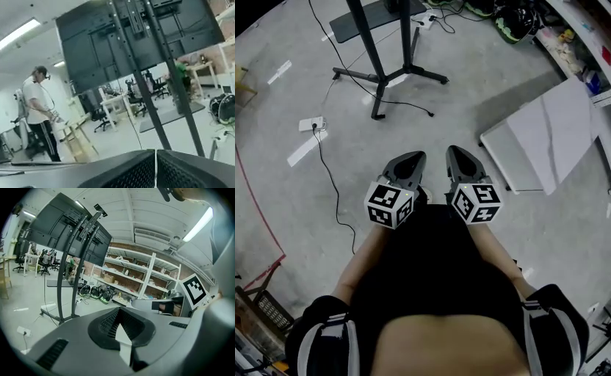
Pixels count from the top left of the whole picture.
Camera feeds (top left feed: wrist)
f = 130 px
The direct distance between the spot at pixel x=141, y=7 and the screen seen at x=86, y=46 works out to 48.1 cm.
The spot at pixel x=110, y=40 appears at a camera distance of 88.9 cm.
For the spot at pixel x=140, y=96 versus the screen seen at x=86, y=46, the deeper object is the spot at pixel x=140, y=96.
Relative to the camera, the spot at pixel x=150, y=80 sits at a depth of 391.5 cm.
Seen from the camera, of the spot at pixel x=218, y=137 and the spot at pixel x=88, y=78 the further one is the spot at pixel x=218, y=137.
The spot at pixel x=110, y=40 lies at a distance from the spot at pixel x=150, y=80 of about 319.6 cm.
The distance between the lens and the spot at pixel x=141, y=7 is 74.4 cm.
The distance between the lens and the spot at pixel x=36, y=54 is 402.1 cm.
